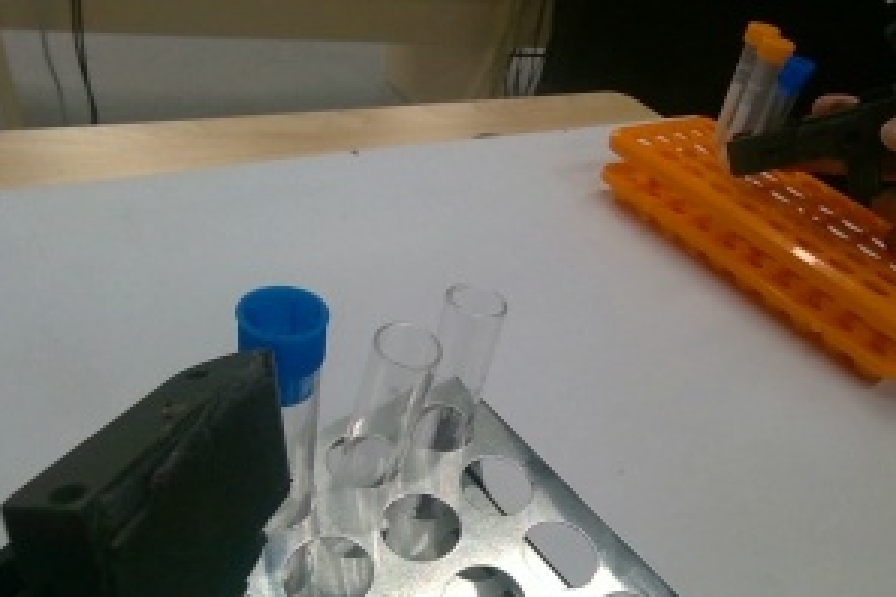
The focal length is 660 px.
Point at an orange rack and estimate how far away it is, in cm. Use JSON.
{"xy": [773, 230], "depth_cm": 39.5}
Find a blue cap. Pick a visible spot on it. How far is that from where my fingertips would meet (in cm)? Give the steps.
Where the fingertips would meet: at (583, 405), depth ≈ 11.4 cm
Blue cap: at (282, 312), depth ≈ 12.5 cm
Forward = object depth − fingertip depth = 12.5 − 11.4 = 1.1 cm
Right of the fingertips ≈ -5.7 cm
Down from the fingertips ≈ -1.7 cm
Total distance = √(forward² + right² + down²) = √(1.1² + (-5.7)² + (-1.7)²) = 6.0 cm
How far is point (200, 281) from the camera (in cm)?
30.4
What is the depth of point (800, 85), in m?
0.38
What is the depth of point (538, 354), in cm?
32.7
